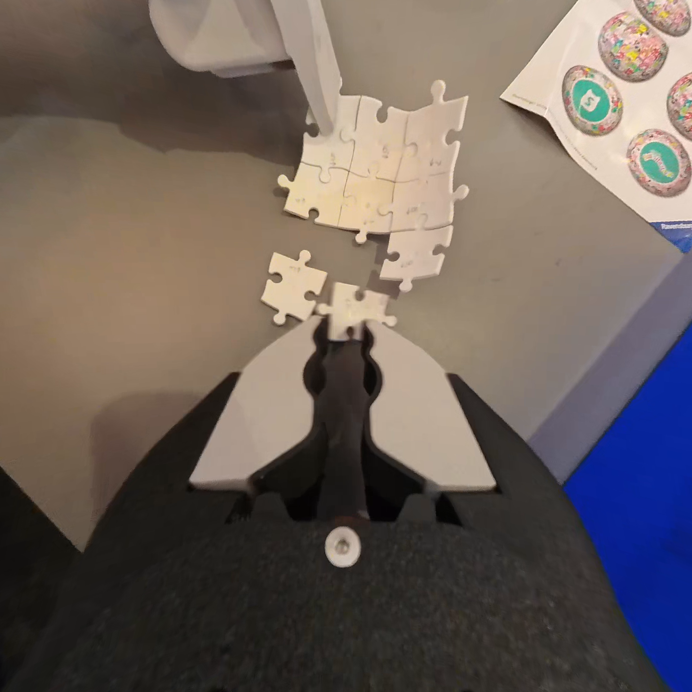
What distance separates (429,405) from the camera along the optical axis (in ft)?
0.27

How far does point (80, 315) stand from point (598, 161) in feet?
0.97

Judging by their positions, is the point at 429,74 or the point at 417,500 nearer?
the point at 417,500

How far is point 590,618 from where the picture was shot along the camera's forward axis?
45 millimetres

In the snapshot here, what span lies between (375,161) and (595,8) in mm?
197

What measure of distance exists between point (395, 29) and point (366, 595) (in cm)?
26.0

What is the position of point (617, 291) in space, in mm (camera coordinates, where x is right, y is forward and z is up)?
(157, 168, 31)

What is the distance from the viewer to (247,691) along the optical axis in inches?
1.42

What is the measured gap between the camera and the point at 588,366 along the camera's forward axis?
0.16m

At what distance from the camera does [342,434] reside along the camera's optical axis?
14.1 centimetres

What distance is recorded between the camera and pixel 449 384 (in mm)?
90

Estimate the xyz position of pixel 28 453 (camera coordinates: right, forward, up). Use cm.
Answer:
(-13.6, 12.4, -4.6)

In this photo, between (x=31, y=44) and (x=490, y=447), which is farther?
(x=31, y=44)

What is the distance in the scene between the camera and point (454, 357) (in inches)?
6.01

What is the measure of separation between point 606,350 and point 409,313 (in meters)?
0.12

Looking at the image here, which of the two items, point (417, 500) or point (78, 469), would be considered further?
point (78, 469)

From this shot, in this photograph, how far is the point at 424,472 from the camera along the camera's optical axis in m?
0.07
